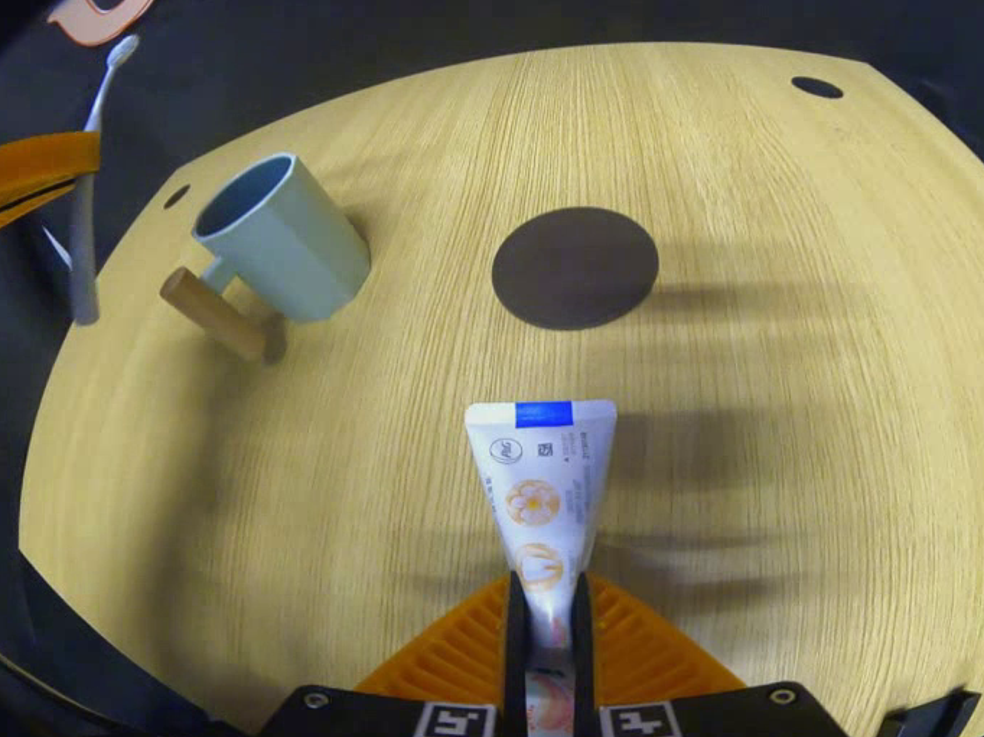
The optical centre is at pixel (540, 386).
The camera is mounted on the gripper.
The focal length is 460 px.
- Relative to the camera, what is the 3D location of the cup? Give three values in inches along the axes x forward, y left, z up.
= 7.4, 4.8, 3.1
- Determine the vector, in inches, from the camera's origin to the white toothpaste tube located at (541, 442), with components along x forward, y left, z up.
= 4.8, 0.0, -0.6
